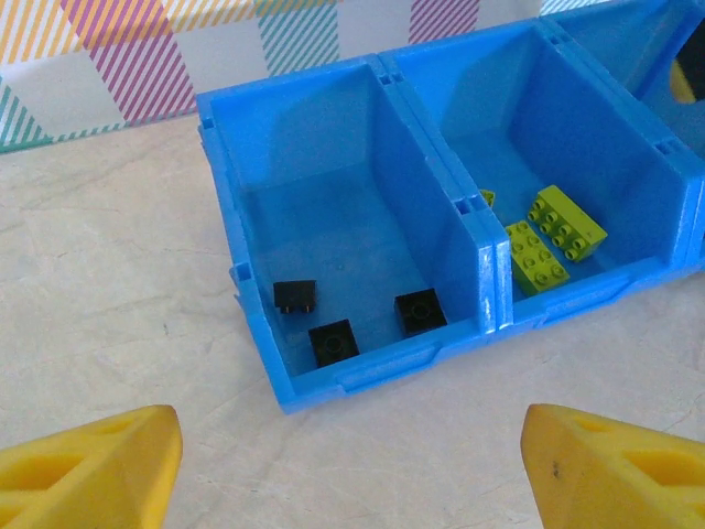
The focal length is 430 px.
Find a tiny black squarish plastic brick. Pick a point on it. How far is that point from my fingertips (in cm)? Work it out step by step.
Where the fingertips would meet: at (349, 429), depth ≈ 9.3 cm
Tiny black squarish plastic brick: at (420, 311), depth ≈ 33.3 cm
Ahead = object depth - fingertip depth = 33.3 - 9.3 = 24.0 cm
Right of the fingertips ≈ 5.6 cm
Down from the fingertips ≈ 0.0 cm
Straight-line distance = sqrt(ahead^2 + right^2 + down^2) = sqrt(24.0^2 + 5.6^2 + 0.0^2) = 24.6 cm
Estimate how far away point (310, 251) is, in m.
0.39
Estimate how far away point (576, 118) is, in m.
0.36
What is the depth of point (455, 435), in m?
0.31
